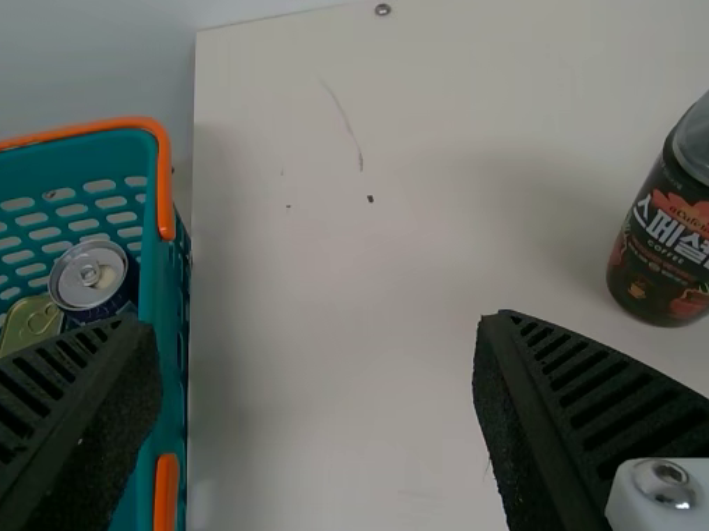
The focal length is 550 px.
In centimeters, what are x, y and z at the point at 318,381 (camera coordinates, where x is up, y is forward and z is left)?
(-6.8, 32.0, 2.1)

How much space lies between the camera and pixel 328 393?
0.315m

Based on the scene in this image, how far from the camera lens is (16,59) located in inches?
19.76

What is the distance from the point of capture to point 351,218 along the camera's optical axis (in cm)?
37.7

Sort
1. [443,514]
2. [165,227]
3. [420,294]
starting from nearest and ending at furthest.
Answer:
1. [443,514]
2. [165,227]
3. [420,294]

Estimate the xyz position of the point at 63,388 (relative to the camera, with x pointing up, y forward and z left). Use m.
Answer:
(-0.021, 0.092, 0.050)

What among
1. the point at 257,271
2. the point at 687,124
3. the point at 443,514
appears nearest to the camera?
the point at 687,124

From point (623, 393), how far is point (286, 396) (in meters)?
0.250

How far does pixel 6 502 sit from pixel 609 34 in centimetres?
50.1

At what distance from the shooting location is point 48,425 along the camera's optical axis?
0.271 feet

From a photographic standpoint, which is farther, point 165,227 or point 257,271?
point 257,271

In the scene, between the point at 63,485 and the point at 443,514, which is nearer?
the point at 63,485

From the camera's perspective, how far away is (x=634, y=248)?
0.276 meters

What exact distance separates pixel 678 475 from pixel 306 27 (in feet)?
1.613

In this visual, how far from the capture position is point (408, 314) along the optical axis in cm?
33.5

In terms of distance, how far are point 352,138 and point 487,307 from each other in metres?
0.168

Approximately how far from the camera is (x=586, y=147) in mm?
387

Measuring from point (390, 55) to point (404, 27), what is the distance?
0.122 ft

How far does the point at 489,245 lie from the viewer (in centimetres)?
35.4

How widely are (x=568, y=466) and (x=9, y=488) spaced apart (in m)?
0.076

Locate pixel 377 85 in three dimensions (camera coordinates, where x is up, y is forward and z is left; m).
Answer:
(0.145, 0.441, -0.019)

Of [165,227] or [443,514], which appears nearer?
[443,514]

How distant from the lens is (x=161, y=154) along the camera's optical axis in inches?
13.38
